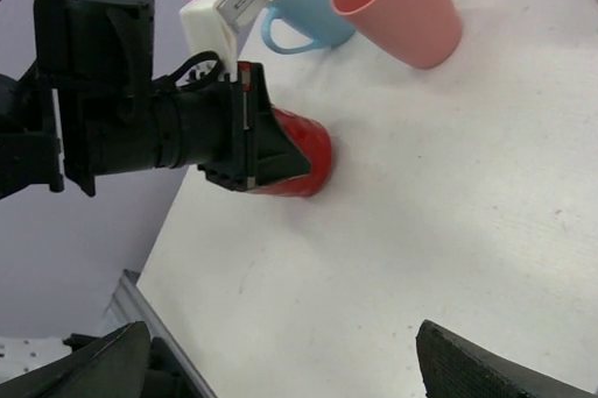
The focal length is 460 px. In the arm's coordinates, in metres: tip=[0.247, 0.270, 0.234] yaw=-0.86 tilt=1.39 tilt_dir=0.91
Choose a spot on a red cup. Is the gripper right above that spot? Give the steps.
Red cup: pixel (307, 133)
Going straight down, the gripper lands at: (535, 393)
Error right in the image ≈ -0.137 m
Error up in the image ≈ 0.258 m
Image right, in the arm's axes = (cos(yaw), sin(yaw)) = (cos(-0.86), sin(-0.86)) = (0.652, -0.758)
Image up, in the arm's axes = (-sin(yaw), cos(yaw)) = (0.758, 0.652)
Move = error right × image right + error up × image up = -0.137 × (0.652, -0.758) + 0.258 × (0.758, 0.652) = (0.106, 0.272) m
Target = tip + move = (0.247, 0.270) + (0.106, 0.272) = (0.353, 0.542) m
Length of the move = √(0.106² + 0.272²) = 0.292 m
Lined up (within 0.02 m)? 0.292 ≥ 0.02, so no
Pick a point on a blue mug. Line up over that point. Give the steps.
Blue mug: pixel (302, 5)
Going straight down, the gripper lands at: (535, 393)
Error right in the image ≈ -0.112 m
Error up in the image ≈ 0.392 m
Image right, in the arm's axes = (cos(yaw), sin(yaw)) = (cos(-0.86), sin(-0.86)) = (0.652, -0.758)
Image up, in the arm's axes = (-sin(yaw), cos(yaw)) = (0.758, 0.652)
Move = error right × image right + error up × image up = -0.112 × (0.652, -0.758) + 0.392 × (0.758, 0.652) = (0.224, 0.340) m
Target = tip + move = (0.247, 0.270) + (0.224, 0.340) = (0.471, 0.610) m
Length of the move = √(0.224² + 0.340²) = 0.407 m
Lined up already (within 0.02 m)? 0.407 ≥ 0.02, so no
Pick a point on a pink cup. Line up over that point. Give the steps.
Pink cup: pixel (408, 16)
Going straight down, the gripper lands at: (535, 393)
Error right in the image ≈ -0.006 m
Error up in the image ≈ 0.282 m
Image right, in the arm's axes = (cos(yaw), sin(yaw)) = (cos(-0.86), sin(-0.86)) = (0.652, -0.758)
Image up, in the arm's axes = (-sin(yaw), cos(yaw)) = (0.758, 0.652)
Move = error right × image right + error up × image up = -0.006 × (0.652, -0.758) + 0.282 × (0.758, 0.652) = (0.210, 0.188) m
Target = tip + move = (0.247, 0.270) + (0.210, 0.188) = (0.457, 0.458) m
Length of the move = √(0.210² + 0.188²) = 0.282 m
Lined up already (within 0.02 m)? 0.282 ≥ 0.02, so no
